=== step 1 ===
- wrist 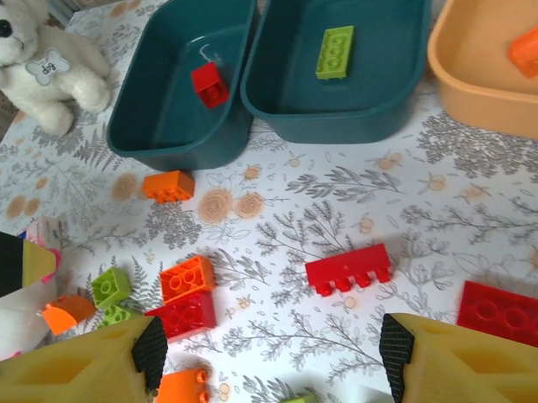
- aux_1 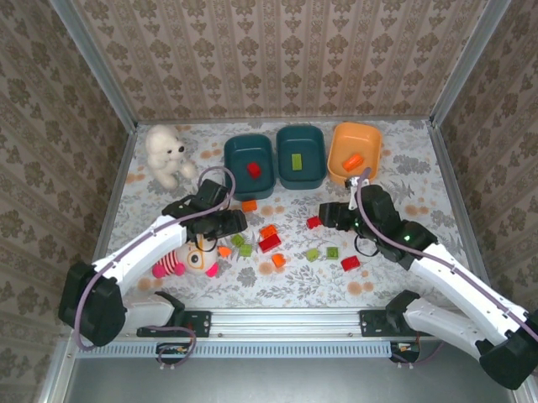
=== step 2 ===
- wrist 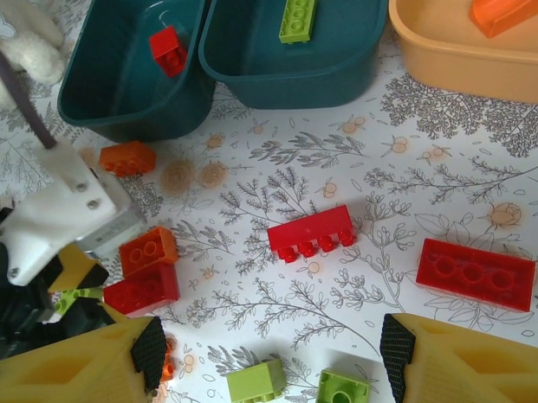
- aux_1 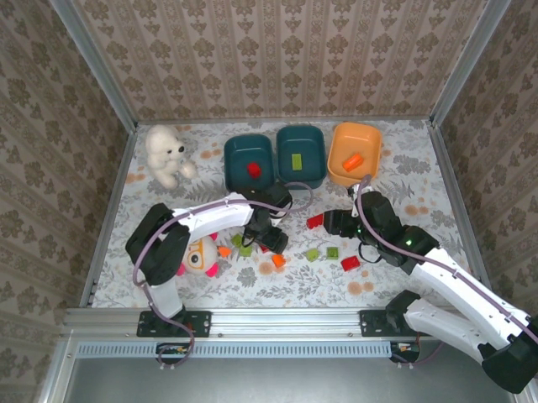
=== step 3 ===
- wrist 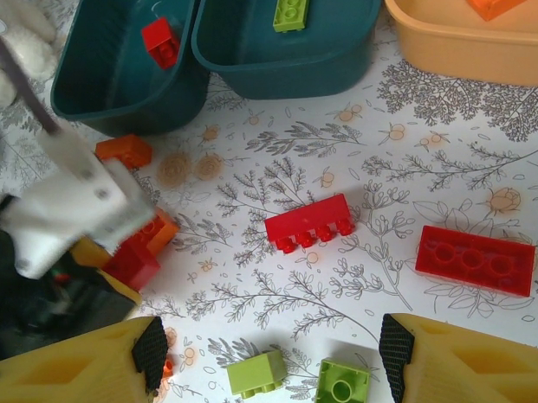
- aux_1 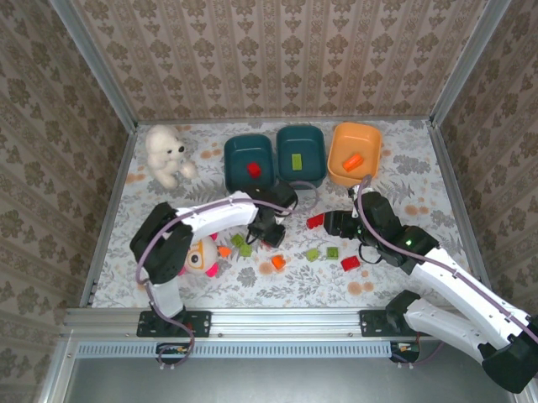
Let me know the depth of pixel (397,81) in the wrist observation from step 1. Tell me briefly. Maybe 336 mm.
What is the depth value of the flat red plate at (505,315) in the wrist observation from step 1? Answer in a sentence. The depth is 216 mm.
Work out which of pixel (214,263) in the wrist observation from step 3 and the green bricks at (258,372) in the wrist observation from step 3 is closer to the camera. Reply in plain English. Looks like the green bricks at (258,372) in the wrist observation from step 3.
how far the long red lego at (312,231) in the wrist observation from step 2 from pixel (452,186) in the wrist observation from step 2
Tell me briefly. Around 115 mm.
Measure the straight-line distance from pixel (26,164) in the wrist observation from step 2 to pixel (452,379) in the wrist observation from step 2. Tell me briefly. 533 mm or so.
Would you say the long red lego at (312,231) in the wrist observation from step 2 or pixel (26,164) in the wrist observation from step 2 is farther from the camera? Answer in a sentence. The more distant is pixel (26,164) in the wrist observation from step 2.
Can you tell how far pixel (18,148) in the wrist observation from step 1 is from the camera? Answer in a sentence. It's about 578 mm away.
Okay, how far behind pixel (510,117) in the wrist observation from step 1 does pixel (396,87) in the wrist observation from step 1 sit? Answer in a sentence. Depth difference is 86 mm.
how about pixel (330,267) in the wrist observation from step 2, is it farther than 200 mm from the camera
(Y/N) Y
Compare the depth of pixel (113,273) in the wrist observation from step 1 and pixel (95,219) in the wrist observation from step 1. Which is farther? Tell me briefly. Pixel (95,219) in the wrist observation from step 1, I'd say.
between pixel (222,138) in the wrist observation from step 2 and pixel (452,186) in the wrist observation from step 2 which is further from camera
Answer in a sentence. The more distant is pixel (222,138) in the wrist observation from step 2.
